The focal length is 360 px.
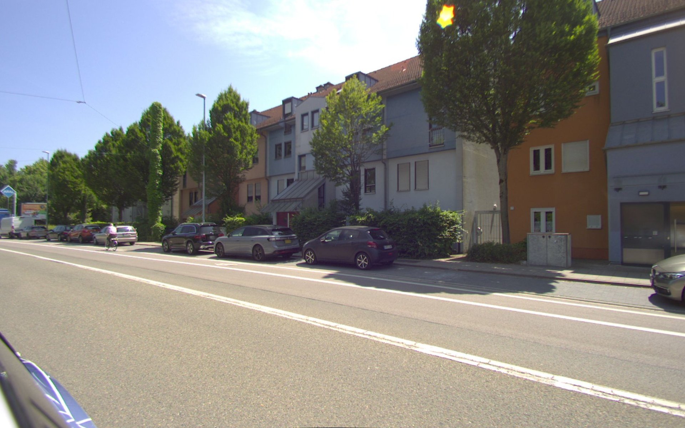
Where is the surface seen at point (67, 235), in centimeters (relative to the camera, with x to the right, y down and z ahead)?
(-2379, 199, 3146)

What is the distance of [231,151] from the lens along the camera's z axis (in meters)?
24.3

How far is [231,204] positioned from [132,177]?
38.0ft

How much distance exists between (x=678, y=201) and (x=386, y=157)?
487 inches

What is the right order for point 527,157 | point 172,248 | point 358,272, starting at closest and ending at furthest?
point 358,272, point 527,157, point 172,248

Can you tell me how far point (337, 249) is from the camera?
12874mm

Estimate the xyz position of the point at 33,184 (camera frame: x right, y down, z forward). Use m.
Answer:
(-57.46, -5.24, 67.27)

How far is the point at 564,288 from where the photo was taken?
8.90 meters

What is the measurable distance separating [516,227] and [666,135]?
6.32m

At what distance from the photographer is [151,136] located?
30.8 meters

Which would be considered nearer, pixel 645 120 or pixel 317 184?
pixel 645 120

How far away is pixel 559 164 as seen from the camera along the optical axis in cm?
1538

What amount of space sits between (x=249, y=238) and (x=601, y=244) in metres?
14.6

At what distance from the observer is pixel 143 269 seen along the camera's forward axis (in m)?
11.8

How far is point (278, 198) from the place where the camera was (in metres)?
23.0

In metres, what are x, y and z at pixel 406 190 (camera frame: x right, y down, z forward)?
(3.82, -1.16, 19.64)

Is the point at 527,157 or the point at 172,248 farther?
the point at 172,248

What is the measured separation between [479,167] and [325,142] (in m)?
8.35

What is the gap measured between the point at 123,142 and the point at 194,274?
86.5 feet

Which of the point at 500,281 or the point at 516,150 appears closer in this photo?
the point at 500,281

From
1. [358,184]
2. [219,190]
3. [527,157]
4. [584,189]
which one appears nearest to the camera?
[584,189]

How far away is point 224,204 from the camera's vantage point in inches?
990

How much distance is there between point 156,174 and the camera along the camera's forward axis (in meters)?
30.7
